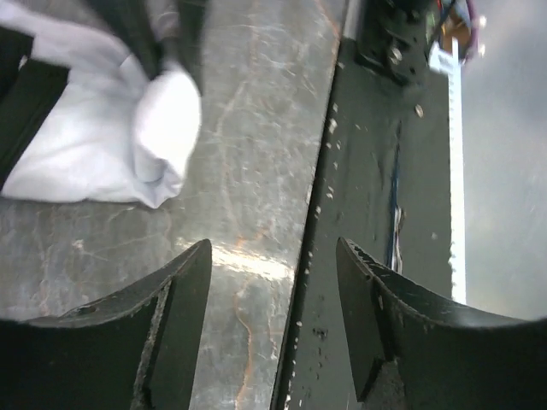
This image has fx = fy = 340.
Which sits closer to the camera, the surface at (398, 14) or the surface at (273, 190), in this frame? surface at (273, 190)
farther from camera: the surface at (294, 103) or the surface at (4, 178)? surface at (294, 103)
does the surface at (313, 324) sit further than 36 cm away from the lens no
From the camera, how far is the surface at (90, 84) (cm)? 19.1
